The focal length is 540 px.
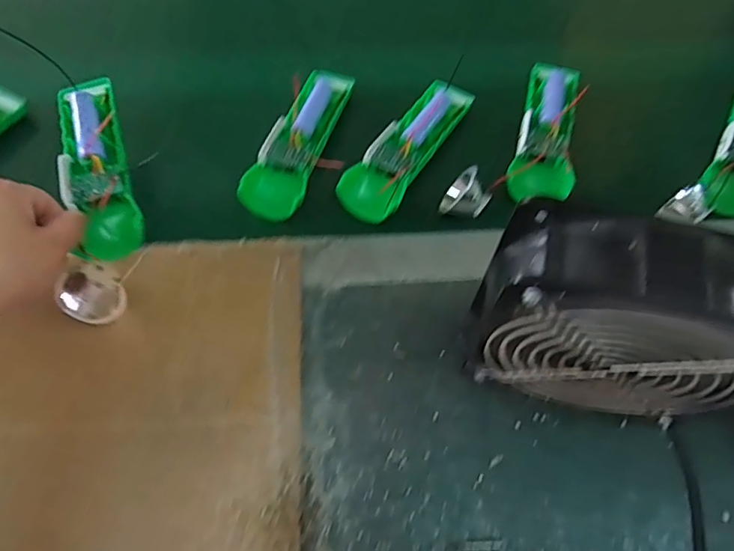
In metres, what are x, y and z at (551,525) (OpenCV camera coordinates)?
(0.113, 0.153, 0.328)

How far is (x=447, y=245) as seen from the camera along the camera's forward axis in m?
0.420

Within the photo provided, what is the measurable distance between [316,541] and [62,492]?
0.521 ft

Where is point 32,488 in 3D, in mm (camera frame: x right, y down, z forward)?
(-204, 130, 327)

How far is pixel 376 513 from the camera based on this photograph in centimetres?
33.1

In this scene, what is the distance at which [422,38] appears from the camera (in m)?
0.608

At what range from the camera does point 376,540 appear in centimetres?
32.4

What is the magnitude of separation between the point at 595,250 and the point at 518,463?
0.158 meters

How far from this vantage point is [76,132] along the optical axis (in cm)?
39.3

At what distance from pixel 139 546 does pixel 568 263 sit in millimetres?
291

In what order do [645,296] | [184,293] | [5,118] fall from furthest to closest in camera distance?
[5,118] → [184,293] → [645,296]

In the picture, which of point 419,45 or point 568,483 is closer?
point 568,483

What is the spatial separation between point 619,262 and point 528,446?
6.03 inches

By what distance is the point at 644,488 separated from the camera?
334 mm

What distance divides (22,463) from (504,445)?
0.303 m

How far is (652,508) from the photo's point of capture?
1.080ft

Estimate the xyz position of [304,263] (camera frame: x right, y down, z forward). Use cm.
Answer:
(-4.6, -0.9, 39.6)

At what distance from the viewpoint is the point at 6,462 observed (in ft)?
1.086

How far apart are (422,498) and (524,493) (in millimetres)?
64

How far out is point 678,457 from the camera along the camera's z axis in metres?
0.342

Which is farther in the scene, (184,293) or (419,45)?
(419,45)

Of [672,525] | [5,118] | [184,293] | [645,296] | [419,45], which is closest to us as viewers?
[645,296]
